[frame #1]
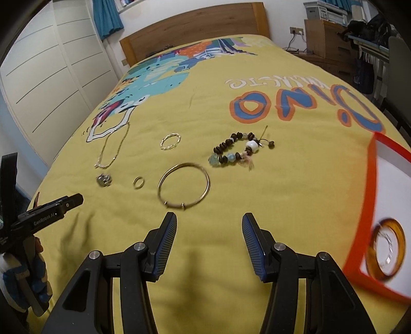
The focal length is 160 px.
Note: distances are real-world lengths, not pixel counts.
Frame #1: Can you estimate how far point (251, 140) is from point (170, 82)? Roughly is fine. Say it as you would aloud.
Fifty centimetres.
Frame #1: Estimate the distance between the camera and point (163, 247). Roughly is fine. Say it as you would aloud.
Eight centimetres.
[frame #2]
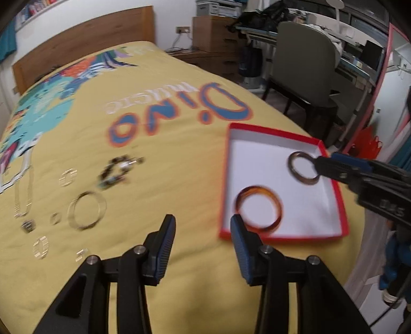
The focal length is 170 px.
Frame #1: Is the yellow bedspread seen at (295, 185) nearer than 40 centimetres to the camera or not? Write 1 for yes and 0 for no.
1
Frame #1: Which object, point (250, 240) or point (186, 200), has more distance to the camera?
Point (186, 200).
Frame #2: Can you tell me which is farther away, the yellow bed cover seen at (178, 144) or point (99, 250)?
The yellow bed cover seen at (178, 144).
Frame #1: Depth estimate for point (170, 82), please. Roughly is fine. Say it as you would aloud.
Fifty-three centimetres.
